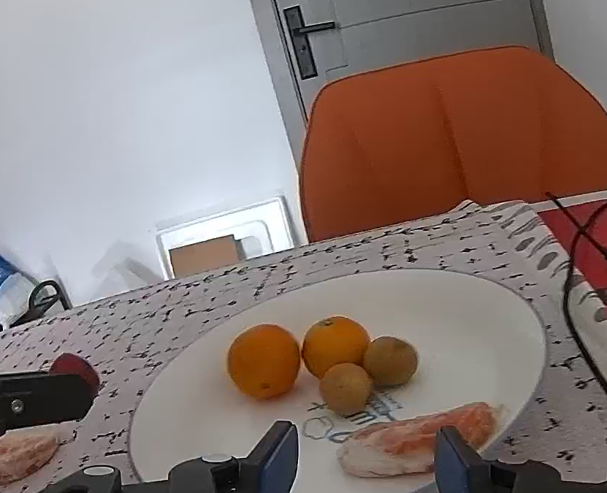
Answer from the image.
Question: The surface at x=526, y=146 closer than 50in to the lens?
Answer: yes

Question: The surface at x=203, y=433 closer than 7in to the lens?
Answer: no

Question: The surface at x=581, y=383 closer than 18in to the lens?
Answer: yes

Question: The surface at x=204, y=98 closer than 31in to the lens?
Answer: no

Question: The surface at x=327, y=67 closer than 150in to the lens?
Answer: yes

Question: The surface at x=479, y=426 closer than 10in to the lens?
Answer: yes

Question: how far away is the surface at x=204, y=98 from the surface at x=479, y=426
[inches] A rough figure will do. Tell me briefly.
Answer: About 64in, straight-line.

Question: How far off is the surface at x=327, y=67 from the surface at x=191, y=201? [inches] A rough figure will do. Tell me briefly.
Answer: 24in or so.

